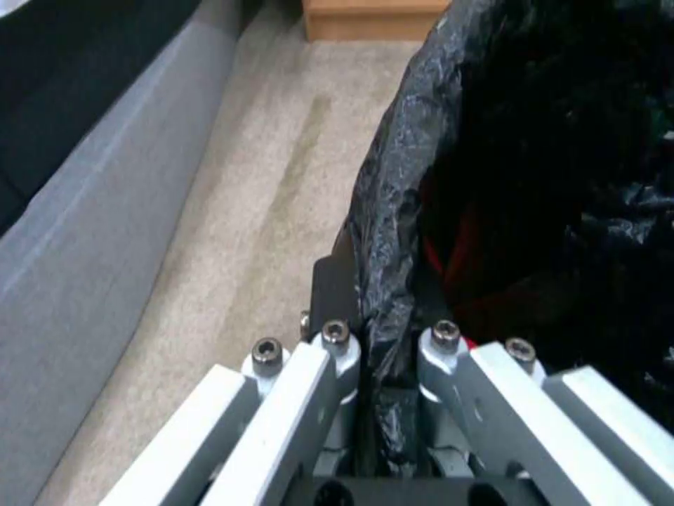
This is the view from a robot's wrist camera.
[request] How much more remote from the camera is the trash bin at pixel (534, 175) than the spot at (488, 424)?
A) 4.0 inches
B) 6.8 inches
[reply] A
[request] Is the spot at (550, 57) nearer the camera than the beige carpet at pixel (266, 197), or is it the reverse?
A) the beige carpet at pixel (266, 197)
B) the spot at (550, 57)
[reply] B
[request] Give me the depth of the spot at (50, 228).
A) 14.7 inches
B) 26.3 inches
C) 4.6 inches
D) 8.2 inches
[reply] A
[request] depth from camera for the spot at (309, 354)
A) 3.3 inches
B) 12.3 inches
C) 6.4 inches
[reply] A
